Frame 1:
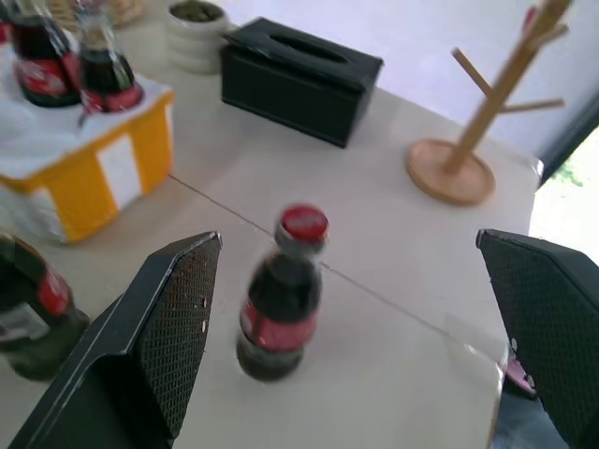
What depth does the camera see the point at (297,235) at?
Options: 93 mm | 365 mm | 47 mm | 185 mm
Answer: 185 mm
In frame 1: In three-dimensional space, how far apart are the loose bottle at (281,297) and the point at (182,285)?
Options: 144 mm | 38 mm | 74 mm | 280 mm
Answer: 144 mm
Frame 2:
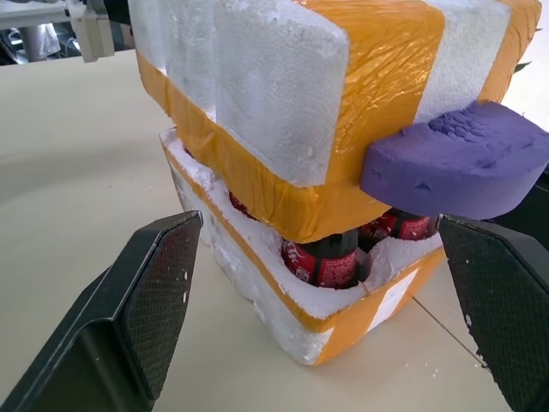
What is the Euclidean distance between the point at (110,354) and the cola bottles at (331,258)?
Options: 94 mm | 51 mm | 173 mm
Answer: 173 mm
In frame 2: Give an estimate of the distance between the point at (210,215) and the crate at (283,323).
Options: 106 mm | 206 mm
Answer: 106 mm
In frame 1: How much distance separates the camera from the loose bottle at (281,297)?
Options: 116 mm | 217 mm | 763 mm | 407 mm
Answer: 217 mm
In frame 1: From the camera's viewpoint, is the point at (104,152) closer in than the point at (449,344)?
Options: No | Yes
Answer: Yes
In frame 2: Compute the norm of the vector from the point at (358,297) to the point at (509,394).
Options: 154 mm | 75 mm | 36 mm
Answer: 154 mm
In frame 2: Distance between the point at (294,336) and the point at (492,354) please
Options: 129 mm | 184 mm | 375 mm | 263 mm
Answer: 184 mm
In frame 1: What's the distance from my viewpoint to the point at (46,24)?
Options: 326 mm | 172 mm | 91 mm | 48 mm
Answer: 326 mm
